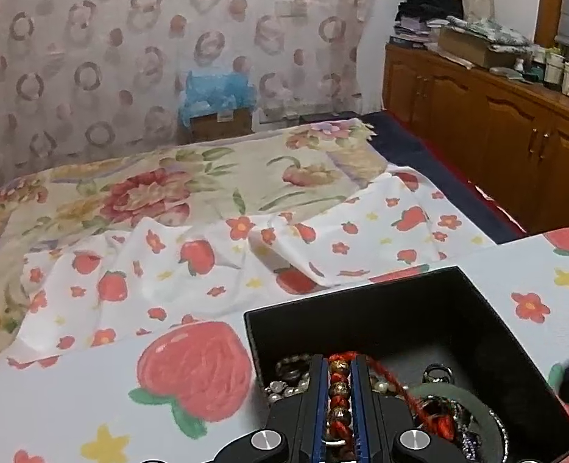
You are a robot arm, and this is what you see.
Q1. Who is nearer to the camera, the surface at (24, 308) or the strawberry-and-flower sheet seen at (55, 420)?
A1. The strawberry-and-flower sheet seen at (55, 420).

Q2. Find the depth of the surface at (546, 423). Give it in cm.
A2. 13.0 centimetres.

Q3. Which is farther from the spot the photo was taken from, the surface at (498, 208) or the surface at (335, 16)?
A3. The surface at (335, 16).

